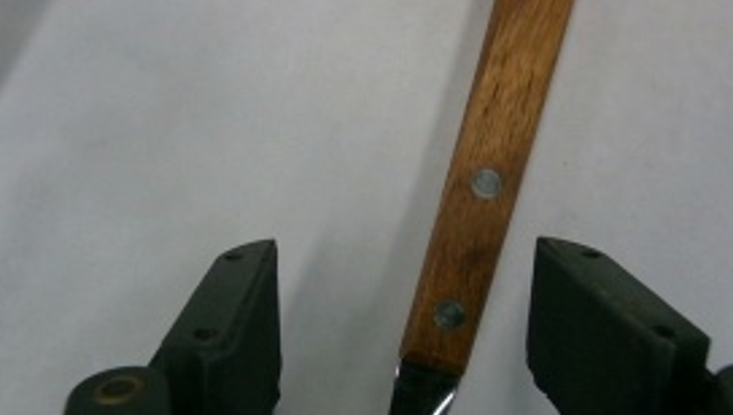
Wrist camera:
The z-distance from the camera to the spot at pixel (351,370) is 0.12 meters.
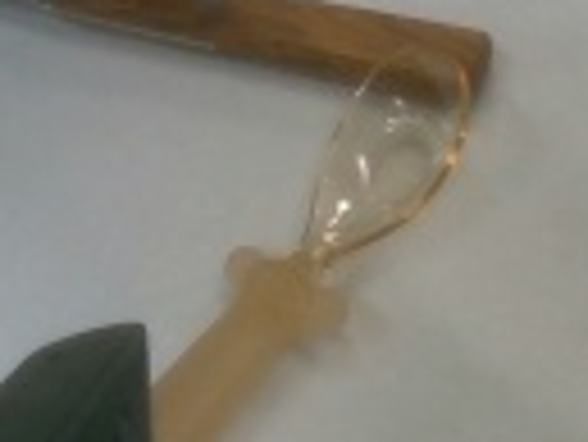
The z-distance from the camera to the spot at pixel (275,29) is 0.21 meters.
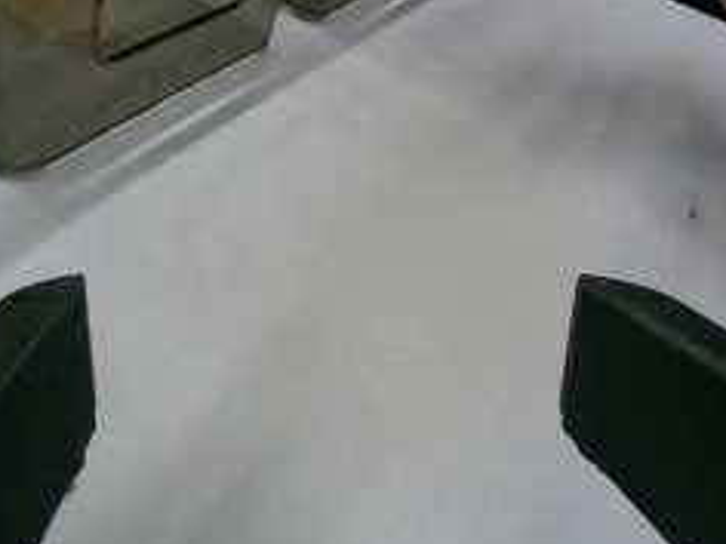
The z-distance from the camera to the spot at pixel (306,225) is 0.23 meters.
